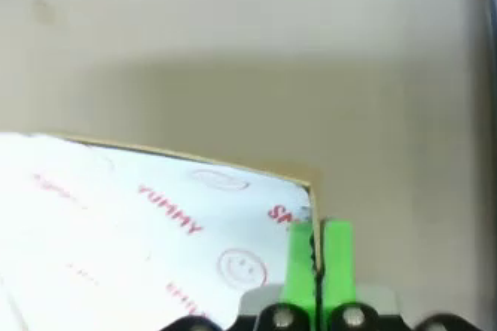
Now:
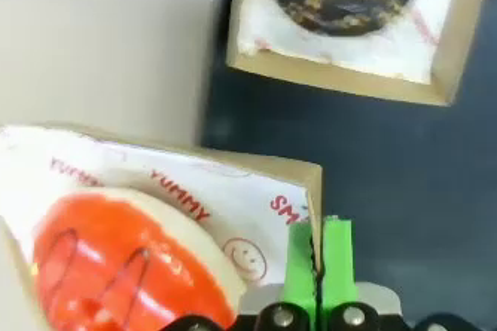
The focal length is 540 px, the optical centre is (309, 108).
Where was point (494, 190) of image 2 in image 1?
out of view
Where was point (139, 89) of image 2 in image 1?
[378, 114]
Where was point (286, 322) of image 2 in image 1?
on the gripper
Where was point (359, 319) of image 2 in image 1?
on the gripper
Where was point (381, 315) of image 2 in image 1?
on the gripper
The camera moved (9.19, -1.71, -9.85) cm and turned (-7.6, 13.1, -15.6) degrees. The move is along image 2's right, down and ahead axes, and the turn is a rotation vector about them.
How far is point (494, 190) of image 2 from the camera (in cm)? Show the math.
Same point in image 1: out of view, so can't triangulate
Depth by eye ≈ 36.9 cm
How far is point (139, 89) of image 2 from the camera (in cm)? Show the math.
Same point in image 1: (378, 114)
Lens distortion: too large to triangulate
Depth by eye ≈ 35.0 cm
